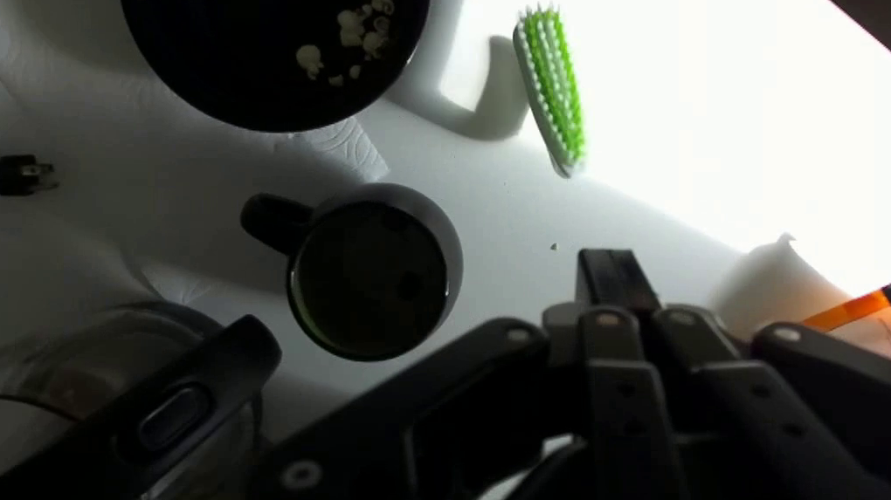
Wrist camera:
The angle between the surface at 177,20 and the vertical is 16 deg.
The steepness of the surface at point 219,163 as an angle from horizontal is 1 deg.
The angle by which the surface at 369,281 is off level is 2 deg.
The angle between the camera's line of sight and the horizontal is 82 deg.
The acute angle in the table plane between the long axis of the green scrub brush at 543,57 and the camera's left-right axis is 75 deg.
